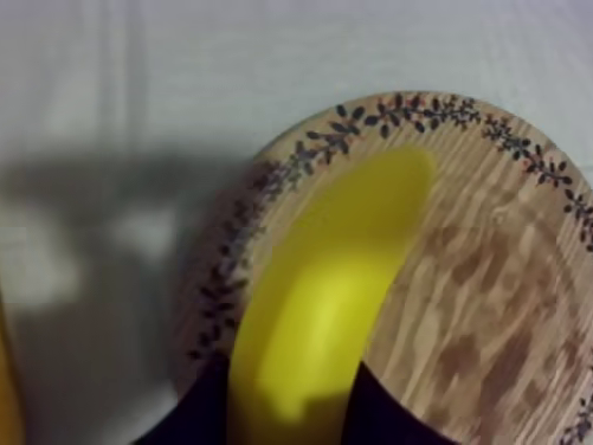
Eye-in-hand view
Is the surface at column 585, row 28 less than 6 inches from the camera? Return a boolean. False
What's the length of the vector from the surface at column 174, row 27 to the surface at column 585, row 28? Around 13.8 inches, point to point.
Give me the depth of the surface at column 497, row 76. Around 12.4 inches.
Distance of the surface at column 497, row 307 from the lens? The surface at column 497, row 307 sits about 11.2 inches away.
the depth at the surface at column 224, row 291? The surface at column 224, row 291 sits about 10.6 inches away.
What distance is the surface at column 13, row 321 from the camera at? Close to 10.2 inches.
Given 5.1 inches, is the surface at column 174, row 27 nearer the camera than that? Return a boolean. False
